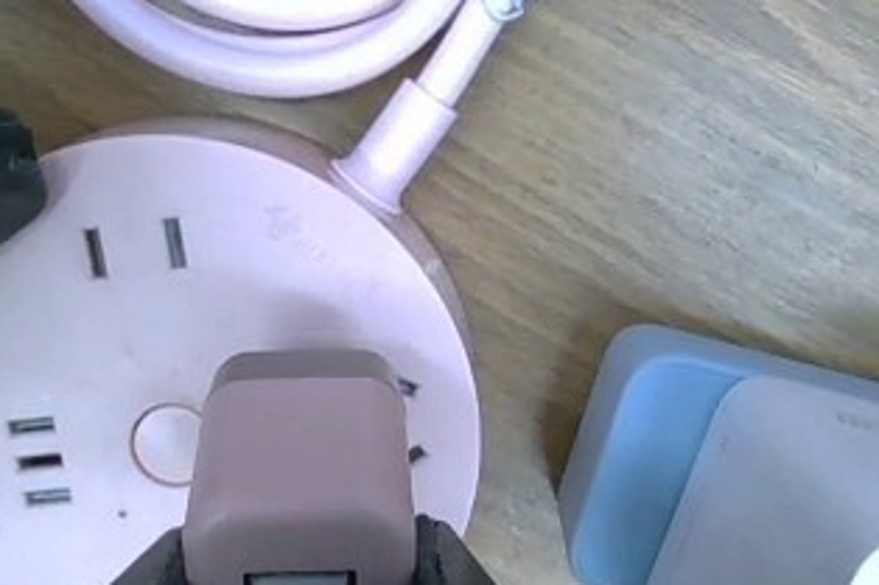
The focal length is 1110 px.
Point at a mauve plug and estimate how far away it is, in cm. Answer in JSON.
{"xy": [303, 460], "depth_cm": 13.2}
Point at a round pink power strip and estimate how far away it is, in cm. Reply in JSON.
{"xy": [12, 412], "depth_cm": 18.5}
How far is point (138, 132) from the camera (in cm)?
17.0
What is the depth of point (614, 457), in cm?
18.7
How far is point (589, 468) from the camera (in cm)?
19.2
